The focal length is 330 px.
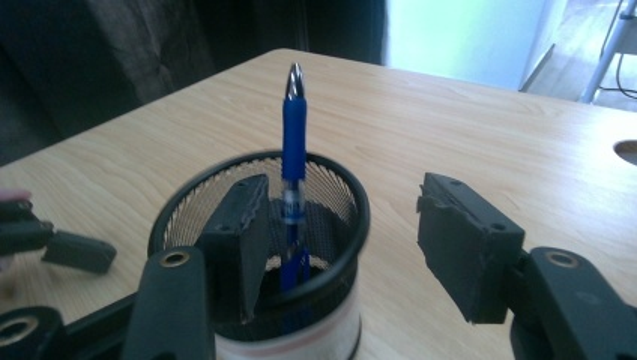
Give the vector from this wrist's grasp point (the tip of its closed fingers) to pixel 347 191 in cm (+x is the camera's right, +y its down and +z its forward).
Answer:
(0.5, -0.3, 3.5)

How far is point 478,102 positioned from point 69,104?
112.6 cm

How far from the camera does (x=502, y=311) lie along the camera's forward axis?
0.243ft

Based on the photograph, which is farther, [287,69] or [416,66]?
[416,66]

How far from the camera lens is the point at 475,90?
1.375 ft

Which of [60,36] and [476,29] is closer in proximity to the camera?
[60,36]

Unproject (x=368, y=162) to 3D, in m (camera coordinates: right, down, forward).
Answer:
(0.050, -0.018, 0.318)

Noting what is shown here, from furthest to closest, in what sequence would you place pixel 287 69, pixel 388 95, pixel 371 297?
pixel 287 69
pixel 388 95
pixel 371 297

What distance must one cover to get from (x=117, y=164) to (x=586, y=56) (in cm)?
256.2

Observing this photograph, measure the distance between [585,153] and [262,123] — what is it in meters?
0.333

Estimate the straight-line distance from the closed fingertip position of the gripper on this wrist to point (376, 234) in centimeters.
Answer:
14.3

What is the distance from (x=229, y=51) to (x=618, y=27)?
155.8cm

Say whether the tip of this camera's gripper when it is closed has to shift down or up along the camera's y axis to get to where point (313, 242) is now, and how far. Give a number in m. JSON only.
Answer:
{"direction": "down", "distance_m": 0.027}

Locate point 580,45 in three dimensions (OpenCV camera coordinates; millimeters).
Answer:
(1709, -877, 2097)

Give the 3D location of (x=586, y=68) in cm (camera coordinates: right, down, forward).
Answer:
(153.5, -64.1, 184.1)

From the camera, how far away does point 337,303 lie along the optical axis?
0.422ft

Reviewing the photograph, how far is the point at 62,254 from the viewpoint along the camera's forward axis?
21.8 centimetres

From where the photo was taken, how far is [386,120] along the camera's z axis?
378 mm

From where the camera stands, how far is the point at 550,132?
33.0cm

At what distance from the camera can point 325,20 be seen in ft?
4.712

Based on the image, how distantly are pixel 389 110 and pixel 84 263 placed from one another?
1.102 feet

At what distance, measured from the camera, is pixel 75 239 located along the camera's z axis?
0.730 feet

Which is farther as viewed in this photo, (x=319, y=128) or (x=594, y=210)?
(x=319, y=128)

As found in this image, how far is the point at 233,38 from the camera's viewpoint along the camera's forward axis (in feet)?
4.356

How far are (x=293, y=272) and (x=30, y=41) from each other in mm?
1120

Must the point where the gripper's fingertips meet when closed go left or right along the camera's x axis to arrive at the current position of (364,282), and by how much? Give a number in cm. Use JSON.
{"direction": "right", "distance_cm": 2.2}

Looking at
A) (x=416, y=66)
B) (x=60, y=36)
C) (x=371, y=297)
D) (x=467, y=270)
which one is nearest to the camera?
(x=467, y=270)
